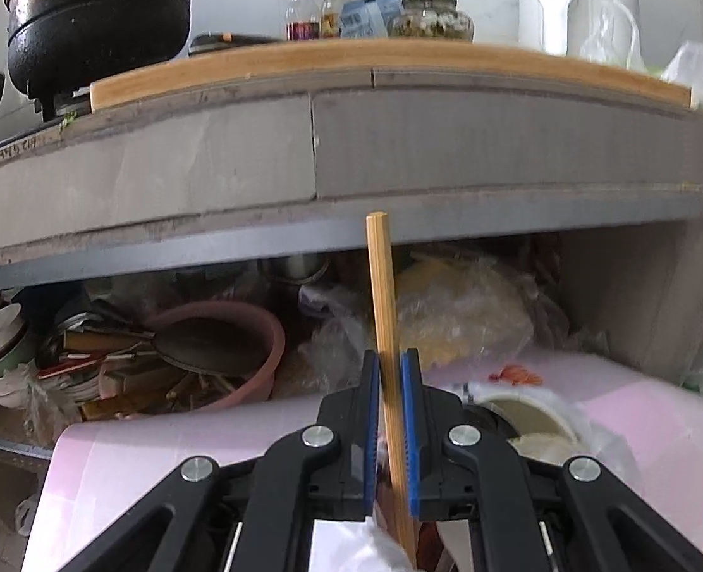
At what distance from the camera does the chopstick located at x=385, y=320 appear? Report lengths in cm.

about 12.3 centimetres

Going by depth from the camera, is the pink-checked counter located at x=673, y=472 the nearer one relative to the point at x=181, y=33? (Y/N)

Y

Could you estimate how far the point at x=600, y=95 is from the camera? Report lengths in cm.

about 18.3 centimetres

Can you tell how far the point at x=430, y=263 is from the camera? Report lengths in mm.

about 497 millimetres

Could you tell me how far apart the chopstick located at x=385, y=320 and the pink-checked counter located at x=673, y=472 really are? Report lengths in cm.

about 34.1 centimetres

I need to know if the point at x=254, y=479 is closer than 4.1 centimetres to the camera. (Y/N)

N

